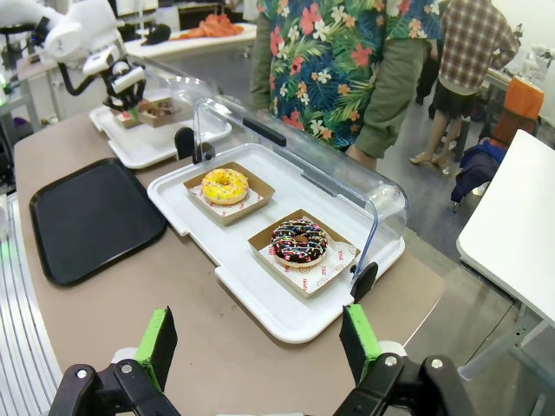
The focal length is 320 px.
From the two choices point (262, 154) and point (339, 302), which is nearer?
point (339, 302)

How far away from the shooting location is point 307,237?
20.20 inches

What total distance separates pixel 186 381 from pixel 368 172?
38.7 centimetres

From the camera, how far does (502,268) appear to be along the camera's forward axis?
504 mm

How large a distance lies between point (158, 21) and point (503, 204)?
13.553 ft

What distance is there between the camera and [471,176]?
55.56 inches

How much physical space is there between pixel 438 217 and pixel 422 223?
0.124 m

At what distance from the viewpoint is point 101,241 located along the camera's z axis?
0.539 metres

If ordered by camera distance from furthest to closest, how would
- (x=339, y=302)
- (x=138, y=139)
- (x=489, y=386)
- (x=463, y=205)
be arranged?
(x=463, y=205)
(x=489, y=386)
(x=138, y=139)
(x=339, y=302)

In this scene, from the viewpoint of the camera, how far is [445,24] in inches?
51.47

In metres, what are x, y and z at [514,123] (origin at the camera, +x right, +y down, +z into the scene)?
(1.242, -0.485, 1.233)

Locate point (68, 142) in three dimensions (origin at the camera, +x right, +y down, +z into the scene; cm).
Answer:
(-62.4, -23.1, 81.1)

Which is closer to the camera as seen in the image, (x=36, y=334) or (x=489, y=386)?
(x=36, y=334)

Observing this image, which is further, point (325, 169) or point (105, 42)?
point (105, 42)

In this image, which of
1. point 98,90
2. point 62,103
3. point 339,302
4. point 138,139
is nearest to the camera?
point 339,302

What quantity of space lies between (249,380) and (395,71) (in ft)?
2.138

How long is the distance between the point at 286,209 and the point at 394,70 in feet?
1.273

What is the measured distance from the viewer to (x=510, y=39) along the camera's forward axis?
1.082 m

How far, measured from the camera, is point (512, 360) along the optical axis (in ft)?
3.365

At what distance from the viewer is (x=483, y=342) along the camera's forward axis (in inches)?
43.15

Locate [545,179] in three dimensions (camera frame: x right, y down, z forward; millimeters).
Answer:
(808, -113, 682)

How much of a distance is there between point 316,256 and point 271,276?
77mm

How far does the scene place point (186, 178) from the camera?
66.9 cm
